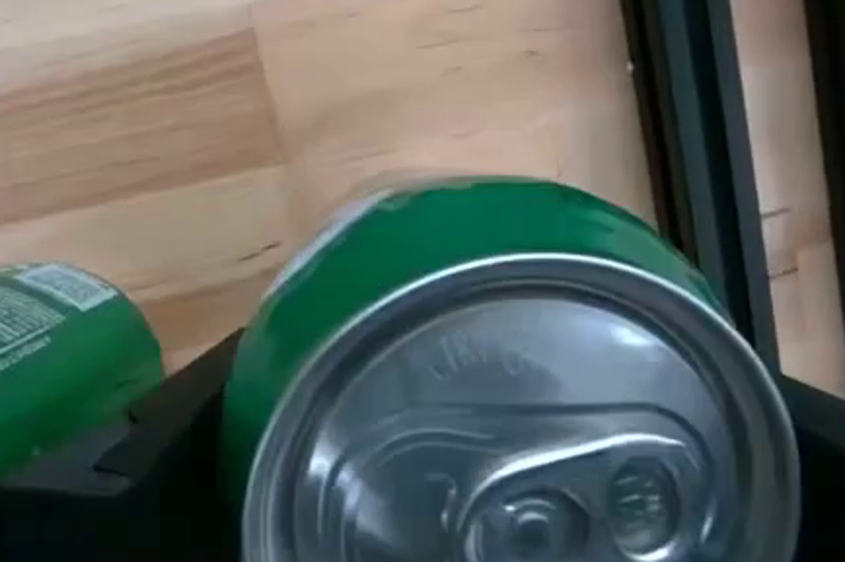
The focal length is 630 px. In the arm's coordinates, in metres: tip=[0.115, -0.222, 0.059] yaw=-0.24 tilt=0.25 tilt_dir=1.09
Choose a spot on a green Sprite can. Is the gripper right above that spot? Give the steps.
Green Sprite can: pixel (511, 432)
Where the gripper would land: (482, 351)
Offset right in the image ≈ -0.004 m
Offset up in the image ≈ 0.003 m
Image right, in the arm's axes = (cos(yaw), sin(yaw)) = (cos(-0.24), sin(-0.24)) = (0.971, -0.238)
Image up, in the arm's axes = (-sin(yaw), cos(yaw)) = (0.238, 0.971)
Move = offset right × image right + offset up × image up = -0.004 × (0.971, -0.238) + 0.003 × (0.238, 0.971) = (-0.003, 0.004) m
New position = tip + move = (0.115, -0.222) + (-0.003, 0.004) = (0.112, -0.218) m
Distance to move = √((-0.003)² + 0.004²) = 0.005 m
Lined up (within 0.02 m)? 0.005 < 0.02, so yes
